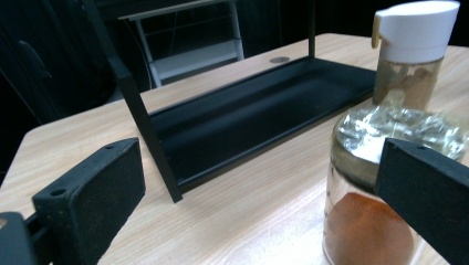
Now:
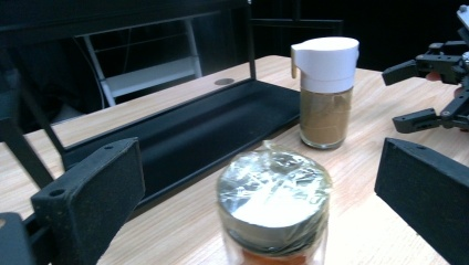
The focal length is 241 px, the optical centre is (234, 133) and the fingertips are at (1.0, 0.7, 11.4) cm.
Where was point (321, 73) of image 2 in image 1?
[408, 40]
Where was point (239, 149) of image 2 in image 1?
[306, 123]
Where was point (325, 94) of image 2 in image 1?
[410, 64]
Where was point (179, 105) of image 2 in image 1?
[235, 82]
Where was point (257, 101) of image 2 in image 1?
[318, 77]
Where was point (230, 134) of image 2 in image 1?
[293, 109]
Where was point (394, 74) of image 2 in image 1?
out of view
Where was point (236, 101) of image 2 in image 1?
[294, 78]
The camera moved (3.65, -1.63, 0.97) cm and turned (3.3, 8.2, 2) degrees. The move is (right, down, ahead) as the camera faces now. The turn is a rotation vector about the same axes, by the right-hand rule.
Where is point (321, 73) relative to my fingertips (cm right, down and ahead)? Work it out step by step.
Same point in image 1: (408, 40)
Lens distortion: small
Corrected for the turn = (408, 40) rotated by (-3.3, -8.2, -2) degrees = (355, 58)
Shift in x = 355 - 321 = 34 px
Pixels from centre = 355 - 234 = 121 px
Depth = (focal length * move right - pixels from centre * move ahead) / shift = (241 * 3.65 - 121 * 0.97) / 34 = (879.65 - 117.37) / 34 = 762.28 / 34 = 22.4 cm
Right of the camera = (x - centre x) * depth / focal length = (321 - 234) * 22.4 / 241 = 8.1 cm
Down from the camera = (y - centre y) * depth / focal length = (73 - 133) * 22.4 / 241 = -5.6 cm
From the fingertips = (right, down, depth) - fingertips = (8.1, -5.6, 22.4) - (1.0, 0.7, 11.4) = (7.1, -6.3, 11.0) cm
Would the fingertips close on that exact spot? no
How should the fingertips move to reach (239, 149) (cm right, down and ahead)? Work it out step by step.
Same point in image 1: (306, 123)
Lens distortion: small
Corrected for the turn = (306, 123) rotated by (-3.3, -8.2, -2) degrees = (270, 135)
Shift in x = 270 - 239 = 31 px
Pixels from centre = 270 - 234 = 36 px
Depth = (focal length * move right - pixels from centre * move ahead) / shift = (241 * 3.65 - 36 * 0.97) / 31 = (879.65 - 34.92) / 31 = 844.73 / 31 = 27.2 cm
Right of the camera = (x - centre x) * depth / focal length = (239 - 234) * 27.2 / 241 = 0.6 cm
Down from the camera = (y - centre y) * depth / focal length = (149 - 133) * 27.2 / 241 = 1.8 cm
From the fingertips = (right, down, depth) - fingertips = (0.6, 1.8, 27.2) - (1.0, 0.7, 11.4) = (-0.4, 1.1, 15.8) cm
Would the fingertips close on that exact spot? no
